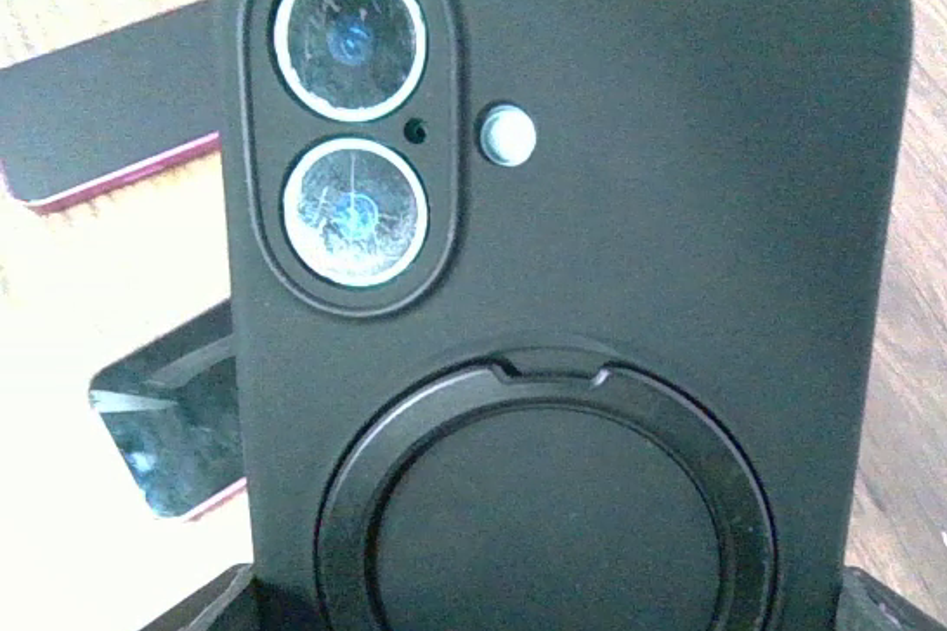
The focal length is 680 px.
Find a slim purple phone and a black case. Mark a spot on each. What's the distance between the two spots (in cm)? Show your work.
Slim purple phone: pixel (101, 113), depth ≈ 29.3 cm
Black case: pixel (684, 240), depth ≈ 7.1 cm
Offset across the image ≈ 23.2 cm
Depth offset = 29.3 - 7.1 = 22.2 cm
Distance = √(offset across the image² + depth offset²) = √(23.2² + 22.2²) = 32.1 cm
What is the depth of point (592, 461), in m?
0.08
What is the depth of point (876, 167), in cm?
7.1
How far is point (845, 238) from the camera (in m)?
0.07
